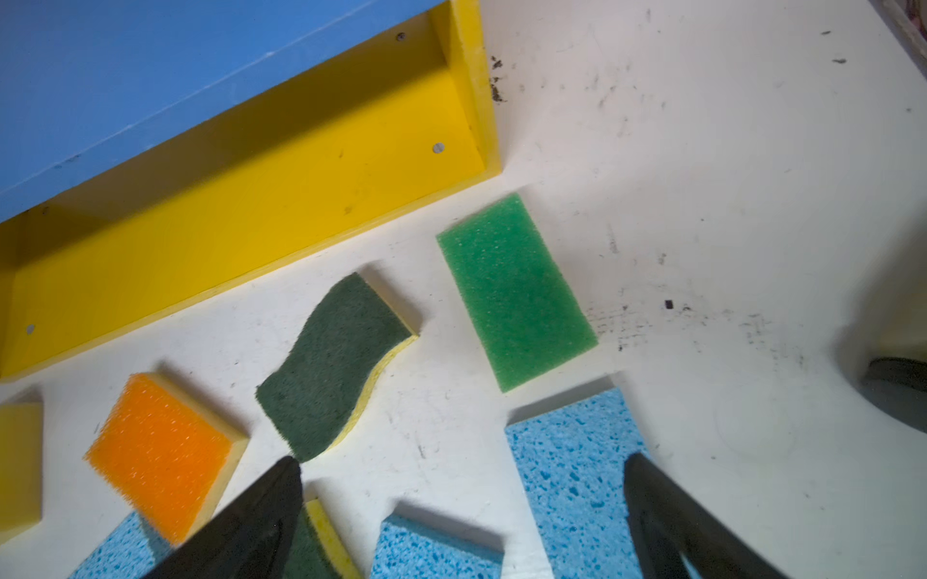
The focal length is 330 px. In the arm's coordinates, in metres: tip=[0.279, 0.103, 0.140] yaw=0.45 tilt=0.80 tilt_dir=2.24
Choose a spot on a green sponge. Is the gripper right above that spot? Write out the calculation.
Green sponge: pixel (532, 326)
Spot straight below the gripper: (501, 427)
Offset right in the picture ≈ 0.024 m
Offset up in the picture ≈ 0.059 m
Picture right, in the arm's axes = (cos(yaw), sin(yaw)) = (cos(0.45), sin(0.45)) = (0.900, 0.435)
Picture up, in the arm's axes = (-sin(yaw), cos(yaw)) = (-0.435, 0.900)
Move = offset right × picture right + offset up × picture up = 0.024 × (0.900, 0.435) + 0.059 × (-0.435, 0.900) = (-0.004, 0.064) m
Goal = tip + move = (0.279, 0.103) + (-0.004, 0.064) = (0.275, 0.167) m
Distance to move = √((-0.004)² + 0.064²) = 0.064 m
Lined up (within 0.02 m)? 0.064 ≥ 0.02, so no
